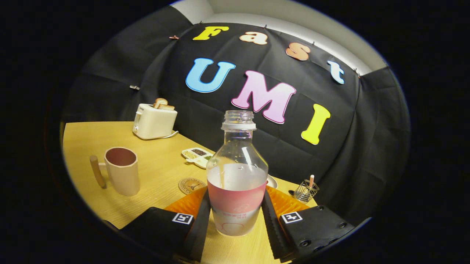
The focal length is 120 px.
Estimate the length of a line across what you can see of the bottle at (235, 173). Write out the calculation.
True size ≈ 5.5 cm
Endpoints: (206, 173), (267, 173)
Apparent size = 267 - 206 = 61 px
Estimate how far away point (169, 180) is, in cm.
24.9
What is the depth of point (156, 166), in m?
0.28
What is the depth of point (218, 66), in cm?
68.5
